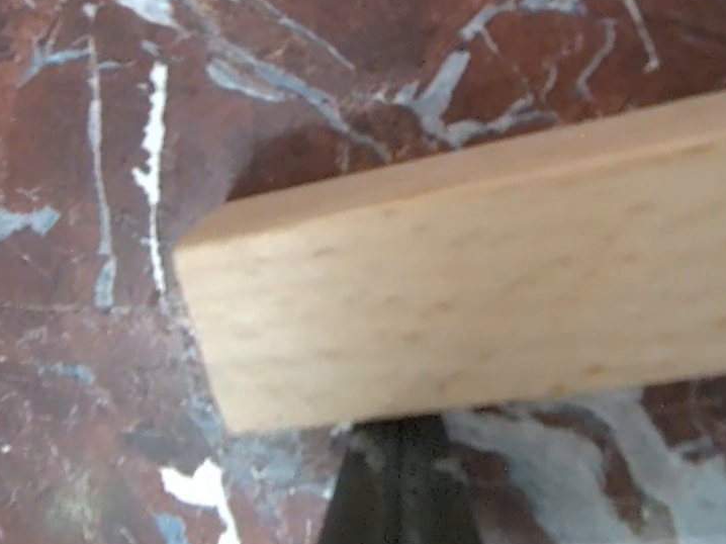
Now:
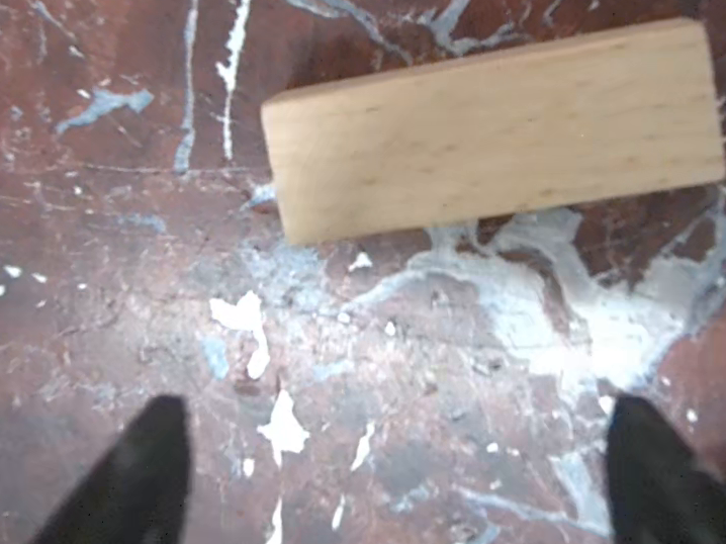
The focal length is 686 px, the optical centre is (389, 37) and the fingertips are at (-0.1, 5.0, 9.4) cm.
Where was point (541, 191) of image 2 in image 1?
[585, 368]
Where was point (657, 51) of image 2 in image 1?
out of view
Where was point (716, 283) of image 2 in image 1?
out of view
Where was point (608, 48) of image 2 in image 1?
[679, 151]
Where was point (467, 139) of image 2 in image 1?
[468, 293]
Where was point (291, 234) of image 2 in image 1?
[233, 419]
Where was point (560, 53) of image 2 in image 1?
[603, 160]
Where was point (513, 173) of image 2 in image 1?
[540, 341]
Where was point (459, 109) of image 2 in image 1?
[452, 250]
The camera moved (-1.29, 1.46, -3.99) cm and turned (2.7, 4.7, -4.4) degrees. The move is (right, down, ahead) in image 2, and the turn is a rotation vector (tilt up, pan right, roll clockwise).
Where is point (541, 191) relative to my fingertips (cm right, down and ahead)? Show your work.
Same point in image 1: (585, 368)
Lens distortion: small
Without the rotation = (585, 368) rotated by (-2.7, -4.7, 4.4) degrees = (502, 414)
Parallax in y = 414 - 191 = 223 px
Pixels from centre = 414 - 37 = 377 px
Depth = (focal length * move down - pixels from centre * move ahead) / parallax = (686 * 1.46 - 377 * (-3.99)) / 223 = (1001.56 - (-1504.23)) / 223 = 2505.79 / 223 = 11.2 cm
Right of the camera = (x - centre x) * depth / focal length = (541 - 389) * 11.2 / 686 = 2.5 cm
Down from the camera = (y - centre y) * depth / focal length = (191 - 37) * 11.2 / 686 = 2.5 cm
Offset = (right, down, depth) - fingertips = (2.5, 2.5, 11.2) - (-0.1, 5.0, 9.4) = (2.6, -2.5, 1.8) cm
If I closed now, would that point be between the fingertips? no
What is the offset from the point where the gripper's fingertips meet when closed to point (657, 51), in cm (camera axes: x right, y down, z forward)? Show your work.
Same point in image 1: out of view, so can't triangulate
Estimated depth: about 11.0 cm
Right of the camera = (x - centre x) * depth / focal length = (657 - 389) * 11.0 / 686 = 4.3 cm
Down from the camera = (y - centre y) * depth / focal length = (51 - 37) * 11.0 / 686 = 0.2 cm
Offset = (right, down, depth) - fingertips = (4.3, 0.2, 11.0) - (-0.1, 5.0, 9.4) = (4.4, -4.8, 1.6) cm
If I closed now, would that point be between the fingertips? no
